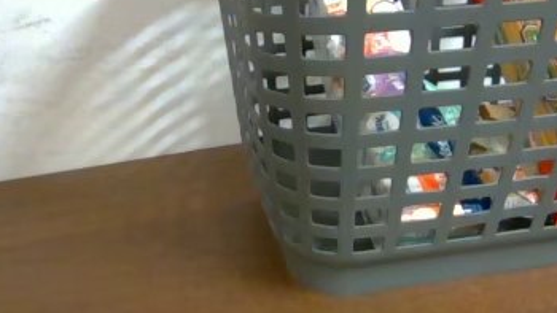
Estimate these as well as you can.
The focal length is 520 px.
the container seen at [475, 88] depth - 0.304 meters
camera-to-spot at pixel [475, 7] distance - 0.279 meters
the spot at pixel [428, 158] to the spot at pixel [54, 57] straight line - 0.406 meters
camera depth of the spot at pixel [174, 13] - 0.566 meters
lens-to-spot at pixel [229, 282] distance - 0.398 meters
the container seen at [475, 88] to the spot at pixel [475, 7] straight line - 0.046 meters
